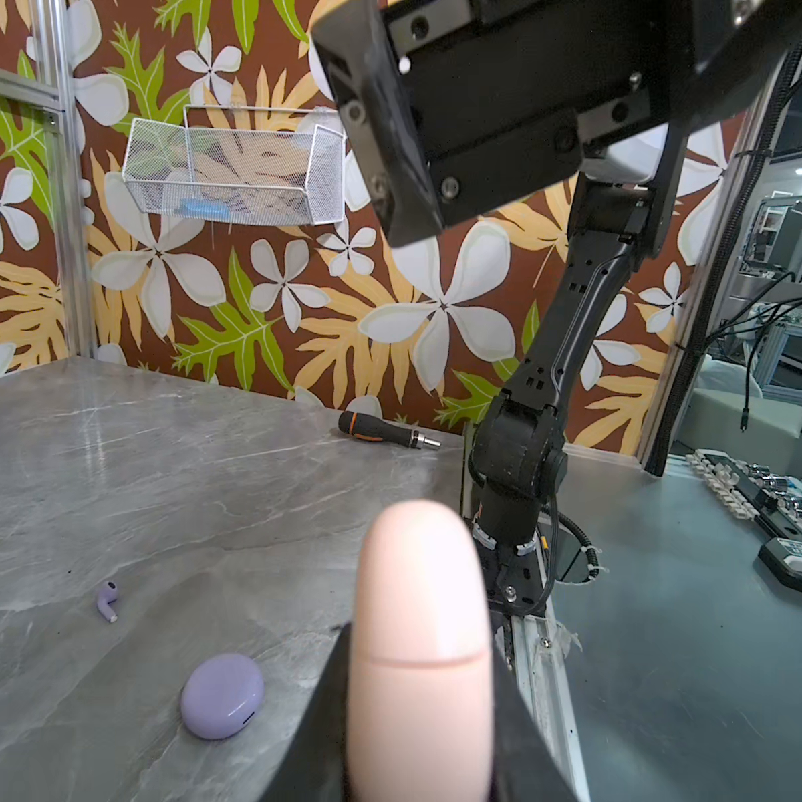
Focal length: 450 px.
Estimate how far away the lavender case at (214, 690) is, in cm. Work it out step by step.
Physical size ≈ 4.7 cm
Endpoints: (192, 672), (249, 719)
Apparent size = √((249 − 192)² + (719 − 672)²) = 74 px
Depth = focal length × physical size ÷ apparent size = 450 × 4.7 ÷ 74 = 28.6 cm
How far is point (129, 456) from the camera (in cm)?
54.4
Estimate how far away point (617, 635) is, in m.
0.407
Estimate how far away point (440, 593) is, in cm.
6.4
